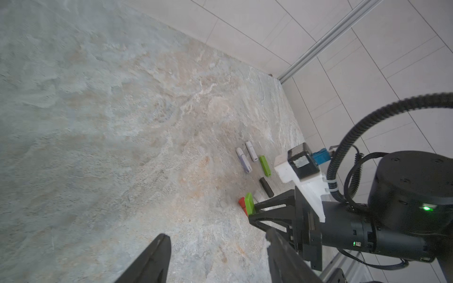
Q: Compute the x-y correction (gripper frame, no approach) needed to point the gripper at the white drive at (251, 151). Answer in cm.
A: right: 8.6 cm, down: 11.3 cm
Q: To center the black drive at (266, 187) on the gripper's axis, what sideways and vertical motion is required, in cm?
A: right: 12.0 cm, down: 18.0 cm
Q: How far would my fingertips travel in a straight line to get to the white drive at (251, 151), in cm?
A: 34.7 cm
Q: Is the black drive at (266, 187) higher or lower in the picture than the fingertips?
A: higher
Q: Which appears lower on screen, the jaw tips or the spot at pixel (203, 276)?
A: the spot at pixel (203, 276)
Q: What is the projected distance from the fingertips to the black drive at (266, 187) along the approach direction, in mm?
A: 256 mm
